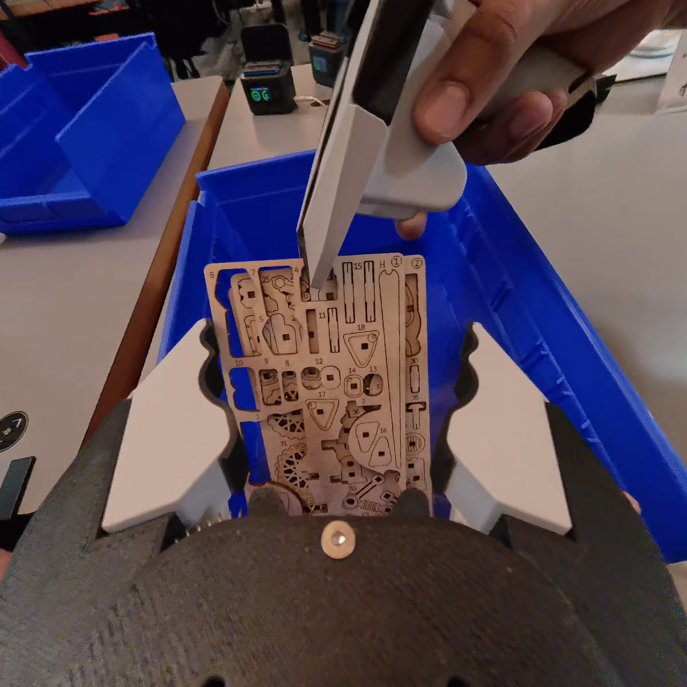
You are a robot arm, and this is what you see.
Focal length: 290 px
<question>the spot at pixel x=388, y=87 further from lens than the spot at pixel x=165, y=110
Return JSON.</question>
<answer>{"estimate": false}</answer>
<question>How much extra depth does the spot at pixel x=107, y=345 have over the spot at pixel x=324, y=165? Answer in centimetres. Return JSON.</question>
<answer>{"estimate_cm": 17.4}</answer>
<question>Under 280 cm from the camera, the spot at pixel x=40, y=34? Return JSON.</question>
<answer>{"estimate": true}</answer>
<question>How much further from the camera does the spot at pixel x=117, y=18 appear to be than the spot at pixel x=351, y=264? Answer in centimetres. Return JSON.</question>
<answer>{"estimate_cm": 116.7}</answer>
